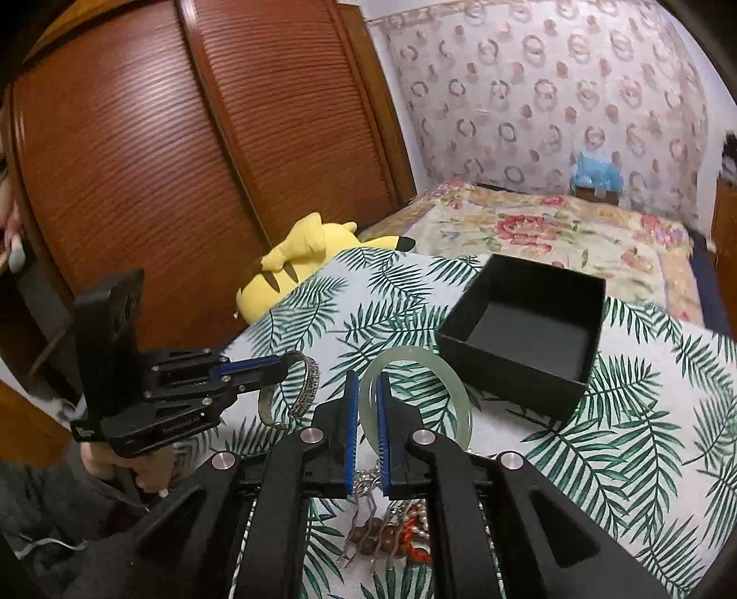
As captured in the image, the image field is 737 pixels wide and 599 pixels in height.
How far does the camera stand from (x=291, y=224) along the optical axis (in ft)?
3.34

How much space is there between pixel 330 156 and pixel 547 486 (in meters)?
1.23

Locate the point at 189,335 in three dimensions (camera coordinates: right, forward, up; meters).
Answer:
(-0.628, 0.861, -0.085)

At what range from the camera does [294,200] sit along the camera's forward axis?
996 mm

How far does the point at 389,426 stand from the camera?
0.289 feet

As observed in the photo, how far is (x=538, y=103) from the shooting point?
1.21 metres

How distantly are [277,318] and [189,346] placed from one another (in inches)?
26.97

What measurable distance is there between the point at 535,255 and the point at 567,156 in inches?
49.18

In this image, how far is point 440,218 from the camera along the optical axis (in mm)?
1144

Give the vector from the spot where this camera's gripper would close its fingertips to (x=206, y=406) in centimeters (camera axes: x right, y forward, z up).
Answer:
(-10.1, 2.0, -2.2)

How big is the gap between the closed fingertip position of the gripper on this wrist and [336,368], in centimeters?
17.9

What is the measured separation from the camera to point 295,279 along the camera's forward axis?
73.9cm

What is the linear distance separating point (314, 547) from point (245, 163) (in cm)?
101.3

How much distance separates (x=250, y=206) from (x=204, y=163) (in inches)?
9.48

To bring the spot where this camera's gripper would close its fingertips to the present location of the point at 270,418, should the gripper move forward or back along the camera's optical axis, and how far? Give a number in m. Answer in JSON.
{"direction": "forward", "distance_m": 0.081}

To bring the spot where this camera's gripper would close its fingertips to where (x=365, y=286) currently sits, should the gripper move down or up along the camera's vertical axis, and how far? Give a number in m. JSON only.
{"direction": "up", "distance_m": 0.071}

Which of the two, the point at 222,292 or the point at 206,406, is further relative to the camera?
the point at 222,292

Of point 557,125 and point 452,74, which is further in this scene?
point 452,74

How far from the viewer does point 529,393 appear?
0.18 m

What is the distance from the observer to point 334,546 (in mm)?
159

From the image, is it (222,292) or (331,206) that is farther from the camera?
(331,206)

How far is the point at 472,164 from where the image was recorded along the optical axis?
185.7cm

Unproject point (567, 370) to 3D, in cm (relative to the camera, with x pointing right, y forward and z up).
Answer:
(18.0, 20.5, -5.4)

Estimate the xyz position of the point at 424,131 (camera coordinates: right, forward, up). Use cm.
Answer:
(45.9, 191.2, 144.1)

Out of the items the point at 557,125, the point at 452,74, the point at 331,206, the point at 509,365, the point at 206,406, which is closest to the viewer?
the point at 206,406

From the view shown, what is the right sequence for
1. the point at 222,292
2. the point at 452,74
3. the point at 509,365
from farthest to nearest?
1. the point at 452,74
2. the point at 222,292
3. the point at 509,365

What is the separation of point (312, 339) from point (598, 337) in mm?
309
